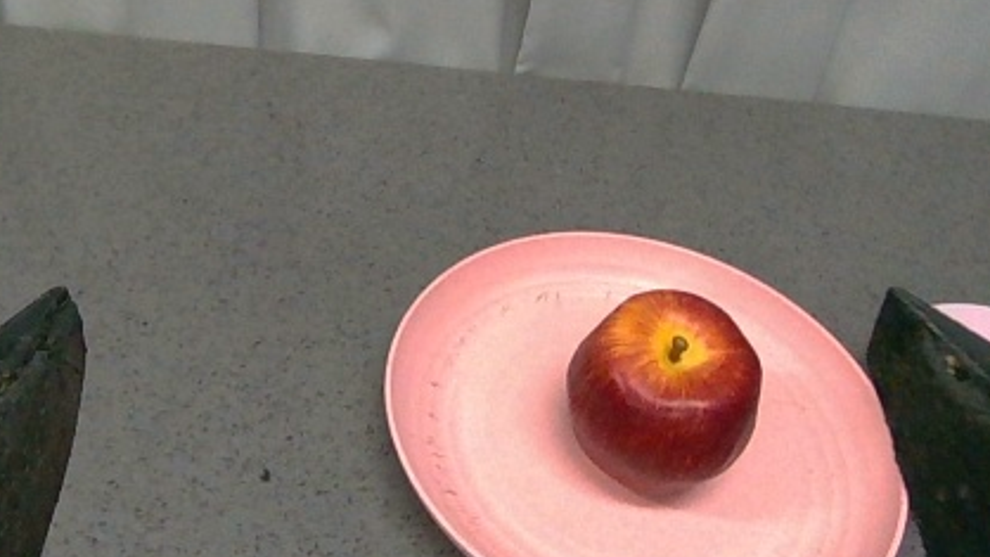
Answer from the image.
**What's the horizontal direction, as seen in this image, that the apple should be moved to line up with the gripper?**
Left.

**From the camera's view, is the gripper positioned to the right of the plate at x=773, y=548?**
No.

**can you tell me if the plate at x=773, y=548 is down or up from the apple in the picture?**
Down.

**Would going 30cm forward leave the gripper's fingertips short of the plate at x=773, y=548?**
No.

